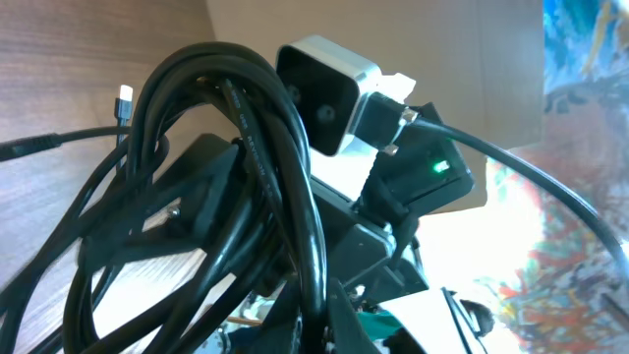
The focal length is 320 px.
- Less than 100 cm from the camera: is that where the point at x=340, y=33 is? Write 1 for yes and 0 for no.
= 1
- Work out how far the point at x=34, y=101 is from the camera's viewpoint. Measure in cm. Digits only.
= 36.8
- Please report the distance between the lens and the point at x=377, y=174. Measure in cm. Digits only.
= 22.5
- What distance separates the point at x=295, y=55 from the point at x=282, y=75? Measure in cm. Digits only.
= 1.2
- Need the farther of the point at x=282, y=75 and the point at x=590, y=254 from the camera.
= point at x=590, y=254
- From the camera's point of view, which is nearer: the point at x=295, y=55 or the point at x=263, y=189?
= point at x=263, y=189
